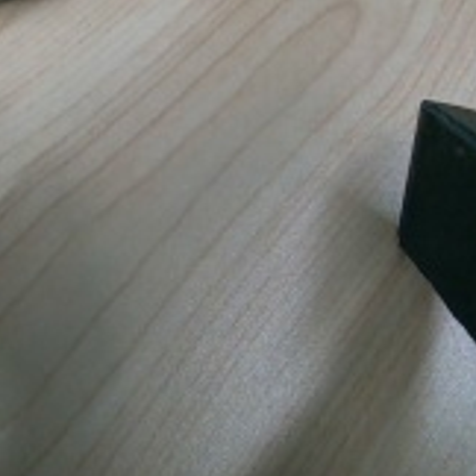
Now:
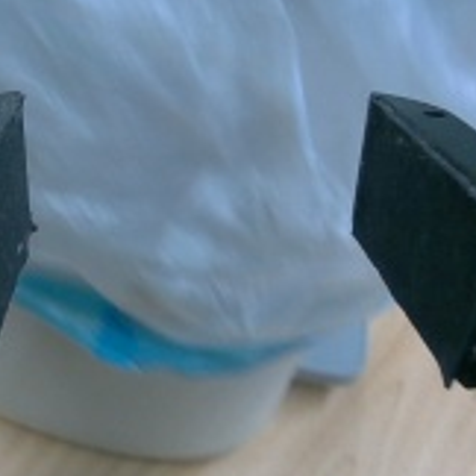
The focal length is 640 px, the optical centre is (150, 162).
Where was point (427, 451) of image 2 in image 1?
out of view
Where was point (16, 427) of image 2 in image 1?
out of view
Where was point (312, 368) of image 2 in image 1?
out of view
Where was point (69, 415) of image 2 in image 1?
out of view
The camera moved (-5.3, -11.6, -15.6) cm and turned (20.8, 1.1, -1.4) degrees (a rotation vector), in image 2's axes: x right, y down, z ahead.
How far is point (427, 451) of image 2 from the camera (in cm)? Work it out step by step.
In image 1: out of view, so can't triangulate
Estimated depth ≈ 28.8 cm
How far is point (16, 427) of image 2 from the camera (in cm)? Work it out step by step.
In image 1: out of view, so can't triangulate
Estimated depth ≈ 28.7 cm
